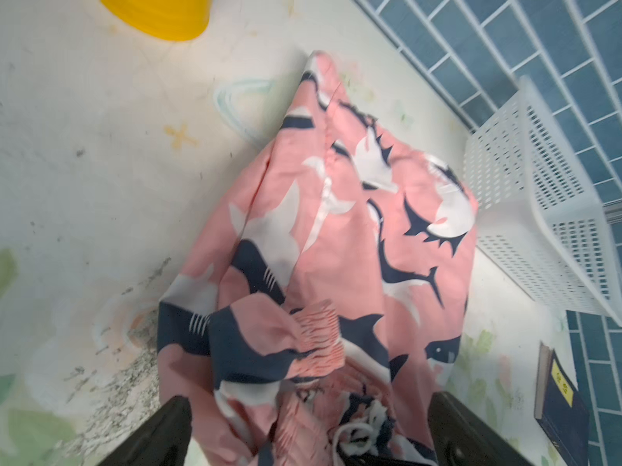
Q: Find the depth of point x=429, y=23. Use millimetres.
A: Around 398 mm
Q: Any idea how far point x=429, y=23 is from point x=22, y=43, in millimetres?
A: Around 459 mm
Q: What's the as-the-crow-flies distance from point x=399, y=310 to point x=223, y=127, in millimetres?
A: Around 223 mm
